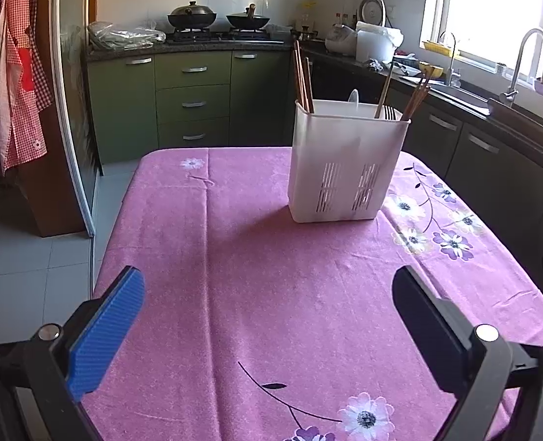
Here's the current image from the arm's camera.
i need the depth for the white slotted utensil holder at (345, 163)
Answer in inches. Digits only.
14.3
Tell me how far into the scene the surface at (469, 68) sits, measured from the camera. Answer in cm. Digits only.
119.6
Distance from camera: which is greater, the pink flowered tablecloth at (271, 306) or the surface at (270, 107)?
surface at (270, 107)
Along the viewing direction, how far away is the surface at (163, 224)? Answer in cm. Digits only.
39.2
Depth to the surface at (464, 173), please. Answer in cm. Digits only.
89.9
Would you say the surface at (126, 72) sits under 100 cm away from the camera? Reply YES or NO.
NO.
